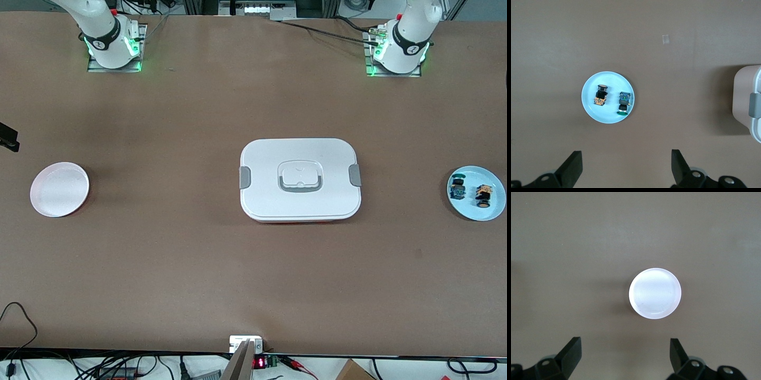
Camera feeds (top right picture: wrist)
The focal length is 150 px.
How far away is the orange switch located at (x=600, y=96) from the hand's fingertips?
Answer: Looks like 15 in.
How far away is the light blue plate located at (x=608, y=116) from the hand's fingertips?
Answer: Looks like 16 in.
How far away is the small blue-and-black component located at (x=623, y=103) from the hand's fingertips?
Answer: Looks like 14 in.
